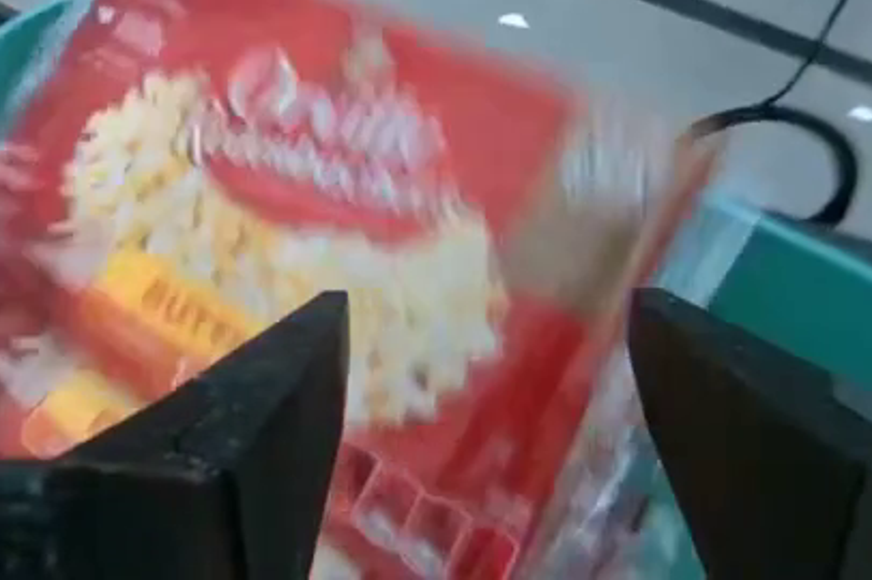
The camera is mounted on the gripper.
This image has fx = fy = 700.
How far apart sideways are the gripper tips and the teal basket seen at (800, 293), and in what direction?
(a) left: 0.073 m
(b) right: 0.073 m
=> b
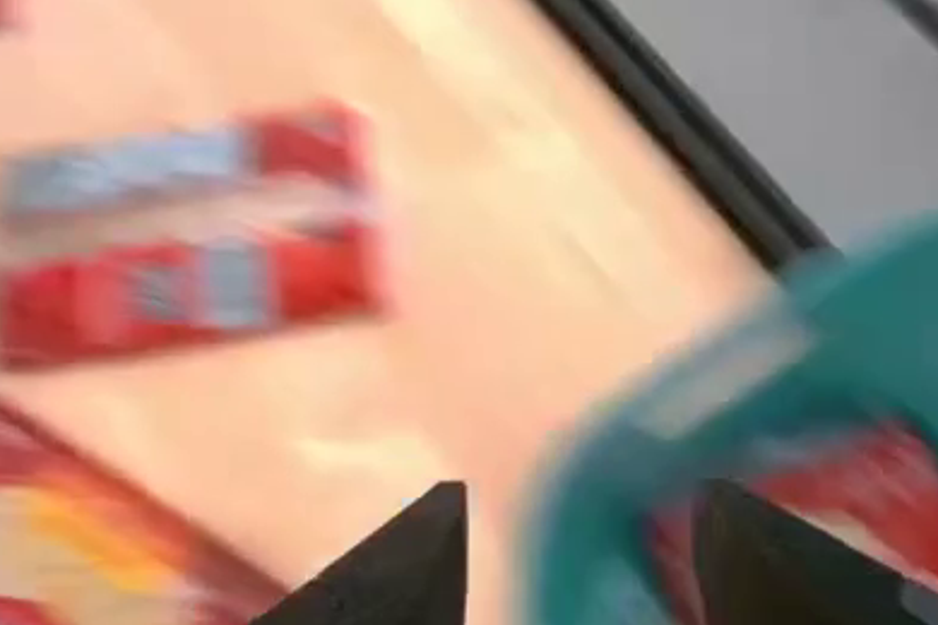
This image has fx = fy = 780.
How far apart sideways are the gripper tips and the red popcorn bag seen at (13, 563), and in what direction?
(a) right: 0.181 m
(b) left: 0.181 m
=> b
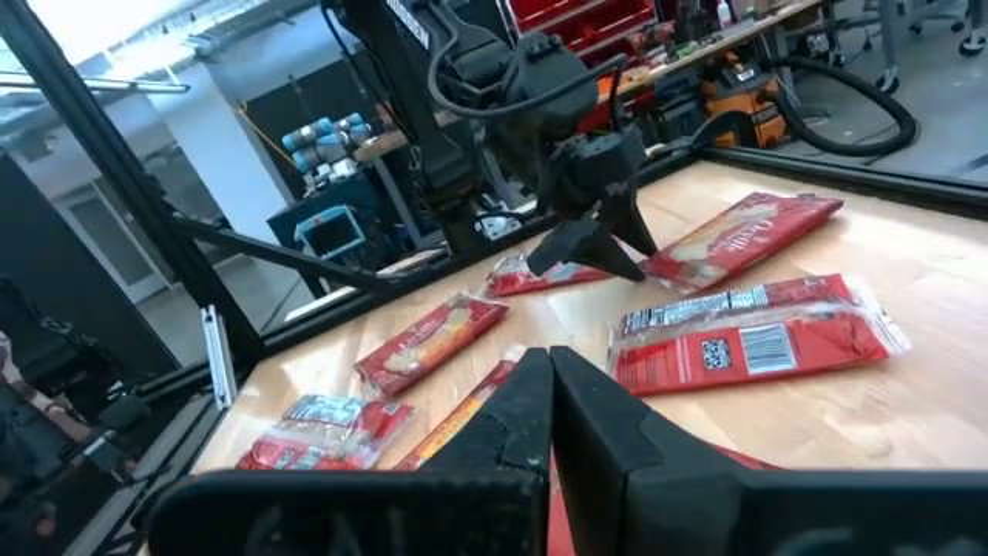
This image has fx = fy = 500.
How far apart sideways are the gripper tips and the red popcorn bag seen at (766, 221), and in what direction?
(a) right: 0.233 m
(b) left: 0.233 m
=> a
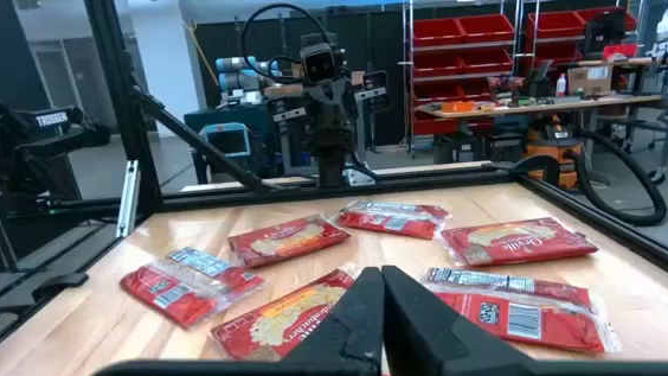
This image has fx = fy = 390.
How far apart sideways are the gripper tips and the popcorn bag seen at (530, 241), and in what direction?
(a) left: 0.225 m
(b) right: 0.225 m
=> b
